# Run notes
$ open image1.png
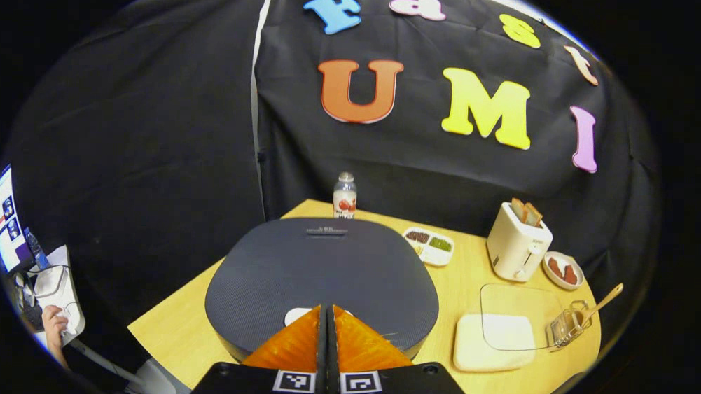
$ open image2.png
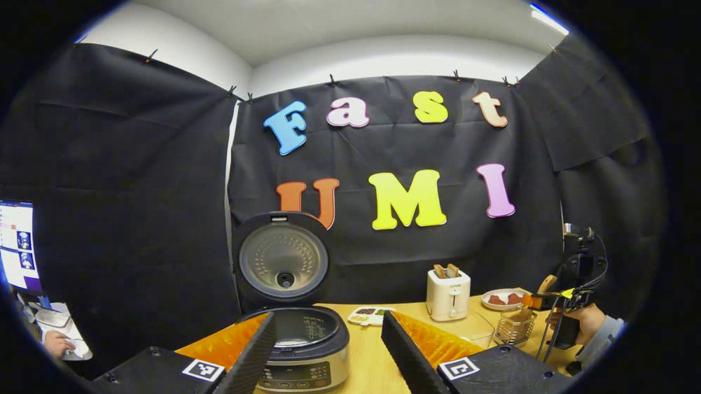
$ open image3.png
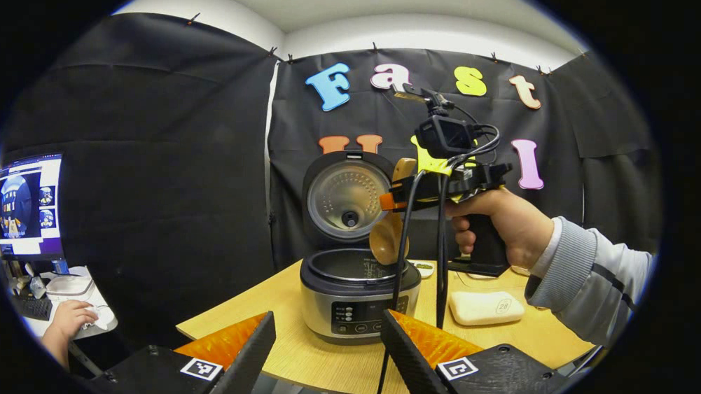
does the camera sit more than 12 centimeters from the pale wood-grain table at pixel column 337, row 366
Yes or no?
Yes.
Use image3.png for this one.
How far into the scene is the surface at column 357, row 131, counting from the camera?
108.2 centimeters.
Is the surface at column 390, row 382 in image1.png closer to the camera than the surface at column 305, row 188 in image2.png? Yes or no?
Yes.
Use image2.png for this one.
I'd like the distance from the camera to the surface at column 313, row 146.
111.5 centimeters.
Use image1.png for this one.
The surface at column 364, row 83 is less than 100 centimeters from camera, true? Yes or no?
Yes.
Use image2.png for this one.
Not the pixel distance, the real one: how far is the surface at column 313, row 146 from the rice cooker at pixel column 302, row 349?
102.8 centimeters.
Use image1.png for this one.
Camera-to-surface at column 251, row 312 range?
14.4 centimeters.
